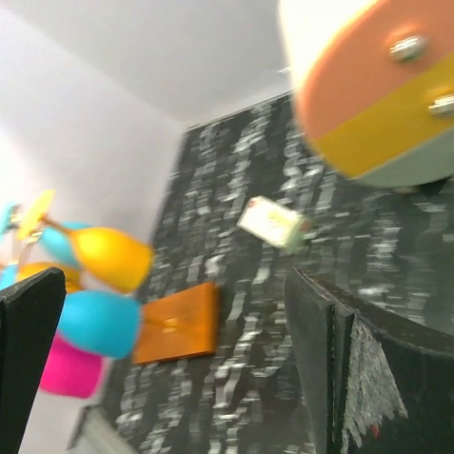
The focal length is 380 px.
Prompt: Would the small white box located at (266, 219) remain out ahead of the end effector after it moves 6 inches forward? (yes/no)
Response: yes

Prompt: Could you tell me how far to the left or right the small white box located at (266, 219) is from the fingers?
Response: 5 inches right

